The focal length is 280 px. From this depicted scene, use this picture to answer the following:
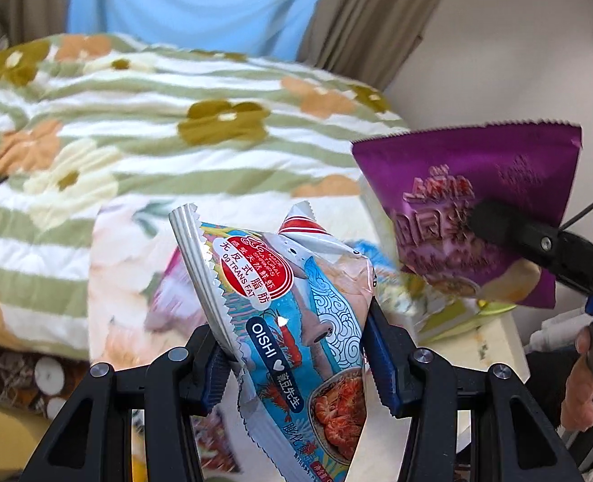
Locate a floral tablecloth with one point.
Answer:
(122, 281)

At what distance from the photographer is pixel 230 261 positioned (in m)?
0.087

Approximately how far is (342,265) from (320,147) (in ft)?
2.551

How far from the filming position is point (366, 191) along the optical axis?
1.534ft

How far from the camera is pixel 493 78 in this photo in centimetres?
78.4

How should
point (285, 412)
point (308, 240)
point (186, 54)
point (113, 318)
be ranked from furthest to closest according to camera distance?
point (186, 54) → point (113, 318) → point (308, 240) → point (285, 412)

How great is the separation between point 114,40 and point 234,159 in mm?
842

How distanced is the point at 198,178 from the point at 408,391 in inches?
24.41

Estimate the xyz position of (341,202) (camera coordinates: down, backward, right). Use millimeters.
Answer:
(-65, -464, 76)

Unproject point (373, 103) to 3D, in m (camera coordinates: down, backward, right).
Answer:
(-0.629, -1.132, 0.351)

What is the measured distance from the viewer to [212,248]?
86 millimetres

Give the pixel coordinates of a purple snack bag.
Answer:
(474,191)

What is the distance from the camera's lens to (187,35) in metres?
1.027

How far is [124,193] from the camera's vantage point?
52.3 centimetres

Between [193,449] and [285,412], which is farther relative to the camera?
[285,412]

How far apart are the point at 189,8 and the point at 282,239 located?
146.3 centimetres

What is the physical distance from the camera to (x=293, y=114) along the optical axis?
33.61 inches

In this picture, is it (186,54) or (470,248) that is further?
(186,54)

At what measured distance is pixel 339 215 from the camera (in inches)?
17.47
